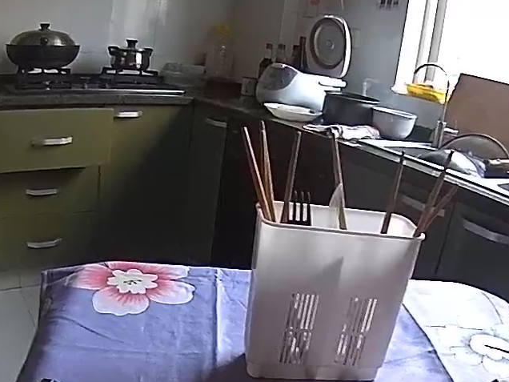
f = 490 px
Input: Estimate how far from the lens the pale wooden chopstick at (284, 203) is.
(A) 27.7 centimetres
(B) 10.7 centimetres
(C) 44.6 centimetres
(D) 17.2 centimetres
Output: C
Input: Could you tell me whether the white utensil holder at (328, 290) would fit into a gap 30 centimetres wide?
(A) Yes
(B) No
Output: A
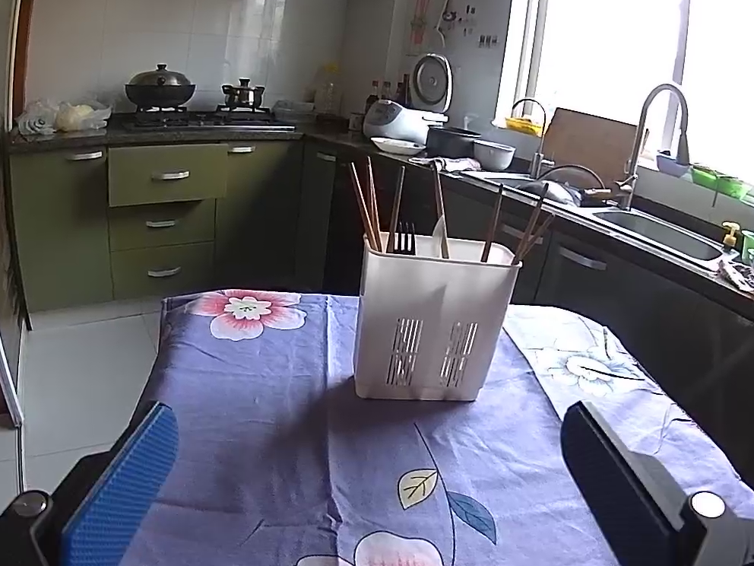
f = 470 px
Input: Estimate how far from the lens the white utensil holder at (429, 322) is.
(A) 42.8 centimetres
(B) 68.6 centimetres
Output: A
